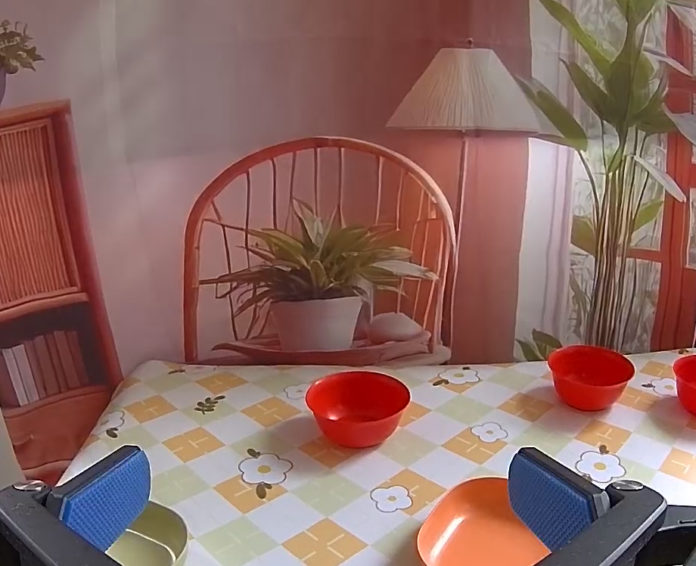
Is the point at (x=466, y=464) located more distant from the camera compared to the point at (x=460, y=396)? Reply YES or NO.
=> NO
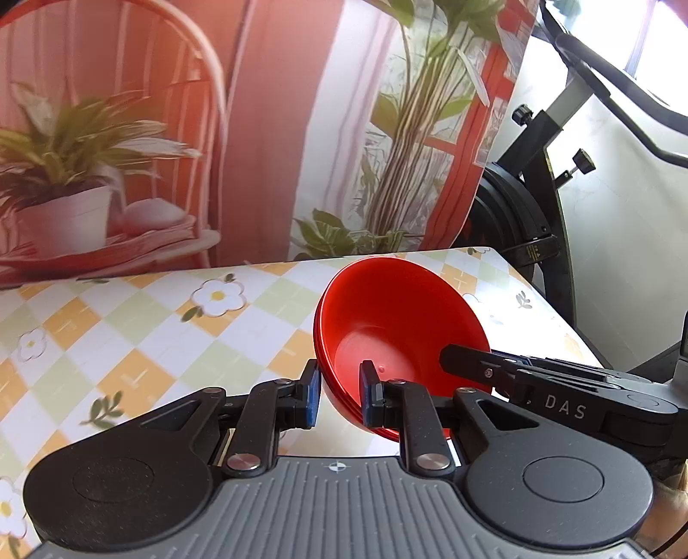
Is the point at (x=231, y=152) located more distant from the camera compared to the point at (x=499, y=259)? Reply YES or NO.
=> NO
